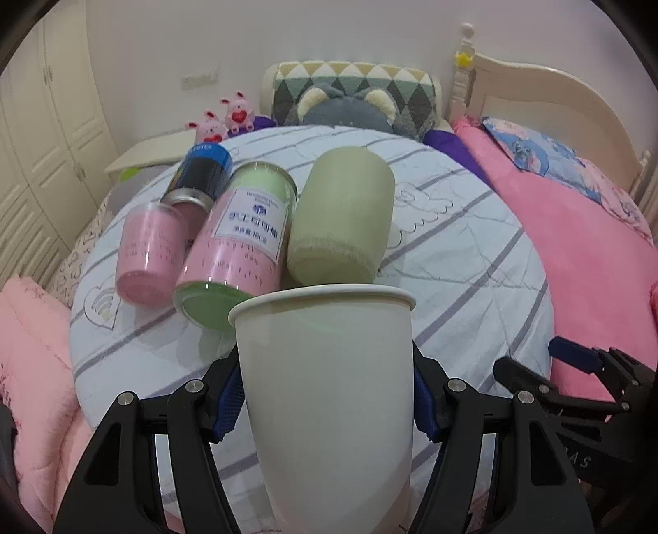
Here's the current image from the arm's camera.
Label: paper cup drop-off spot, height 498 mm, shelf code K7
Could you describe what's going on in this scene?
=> A black gripper is holding a plain paper cup over a round surface covered with a white, striped cloth. Several pink and green cylindrical containers stand on the cloth. Around it is a bedroom with pink bedding, pillows and a white wardrobe.
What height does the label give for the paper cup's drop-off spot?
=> The label gives a height of 498 mm.
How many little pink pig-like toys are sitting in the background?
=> Two pink toys
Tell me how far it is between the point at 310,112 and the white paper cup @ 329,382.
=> 928mm
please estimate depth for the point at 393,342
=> 76mm
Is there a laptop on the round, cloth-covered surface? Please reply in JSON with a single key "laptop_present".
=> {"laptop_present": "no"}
